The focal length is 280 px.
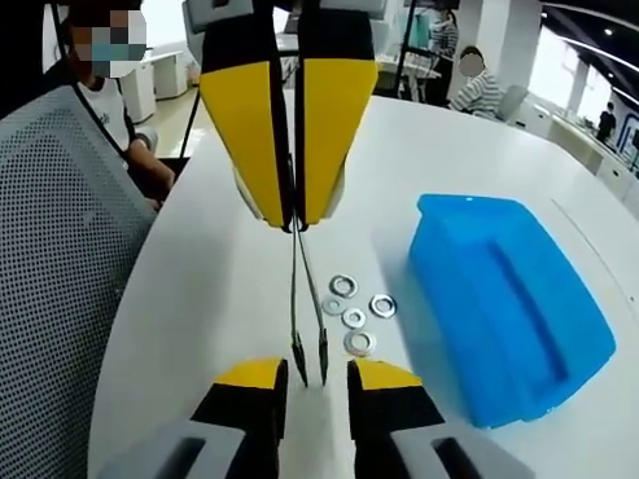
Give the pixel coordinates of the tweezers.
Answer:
(318,306)

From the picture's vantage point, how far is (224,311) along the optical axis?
166 millimetres

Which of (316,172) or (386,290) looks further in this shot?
(386,290)

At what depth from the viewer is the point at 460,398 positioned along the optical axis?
0.427 ft

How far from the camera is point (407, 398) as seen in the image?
0.238 ft

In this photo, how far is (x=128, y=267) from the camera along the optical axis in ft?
0.664

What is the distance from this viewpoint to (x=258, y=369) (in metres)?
0.090

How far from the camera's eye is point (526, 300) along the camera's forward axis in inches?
7.17

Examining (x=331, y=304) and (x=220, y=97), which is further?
(x=331, y=304)

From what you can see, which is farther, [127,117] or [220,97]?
[127,117]

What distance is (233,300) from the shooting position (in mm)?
172

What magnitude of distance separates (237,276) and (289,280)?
0.037 m

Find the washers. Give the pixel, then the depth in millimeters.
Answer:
(353, 316), 172 millimeters

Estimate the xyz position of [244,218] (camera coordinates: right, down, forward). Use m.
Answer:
(-0.066, -0.019, 0.236)

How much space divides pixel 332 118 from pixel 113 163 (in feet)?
0.728

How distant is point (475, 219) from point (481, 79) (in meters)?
2.081

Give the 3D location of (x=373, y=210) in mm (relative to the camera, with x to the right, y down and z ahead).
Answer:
(53, -28, 261)

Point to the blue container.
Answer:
(507, 311)

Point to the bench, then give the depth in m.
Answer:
(209, 311), 0.164 m

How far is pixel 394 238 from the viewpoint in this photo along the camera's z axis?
232 mm

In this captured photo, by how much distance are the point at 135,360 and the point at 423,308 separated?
195 millimetres
